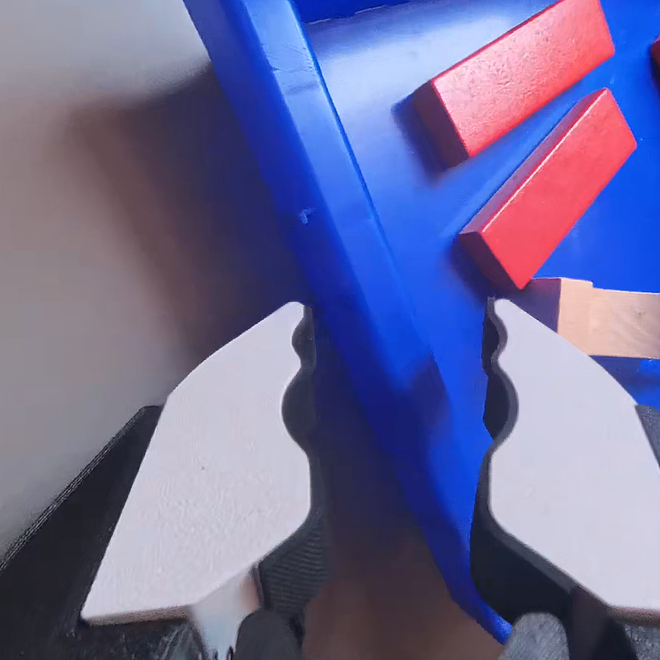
Q1. From the camera, how far is the point at <221, 591>? Roughly is fine.
A1. 7 centimeters.

Q2. Would you say the point at <463, 35> is behind the point at <239, 42>, depth-wise, from the camera's view?
A2. Yes.

Q3. Find the depth of the point at <476, 581>. Roughly is fine.
A3. 8 centimeters.

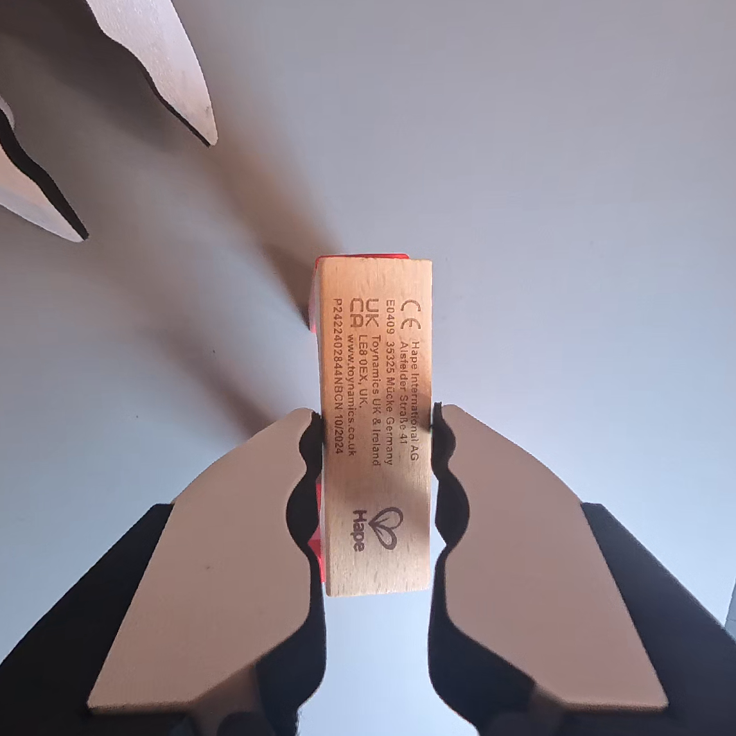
Q4. From the camera, how far is the point at <550, 622>? Roughly is fine.
A4. 7 centimeters.

Q5. Would you say the point at <501, 668> is behind the point at <66, 67>, depth-wise, from the camera's view?
A5. No.

Q6. Find the depth of the point at <553, 19>. Roughly is fine.
A6. 28 centimeters.

